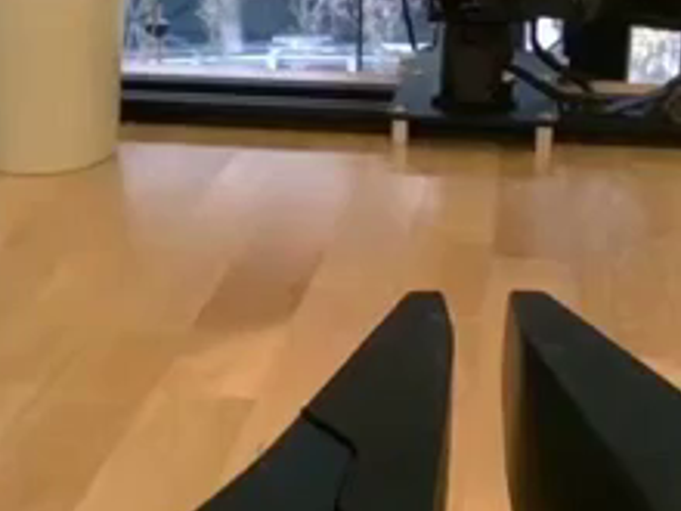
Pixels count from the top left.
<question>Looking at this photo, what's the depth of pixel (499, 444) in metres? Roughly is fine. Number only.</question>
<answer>0.42</answer>
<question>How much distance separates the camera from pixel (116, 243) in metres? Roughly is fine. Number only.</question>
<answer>0.60</answer>
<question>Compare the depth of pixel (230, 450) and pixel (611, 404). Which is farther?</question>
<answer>pixel (230, 450)</answer>
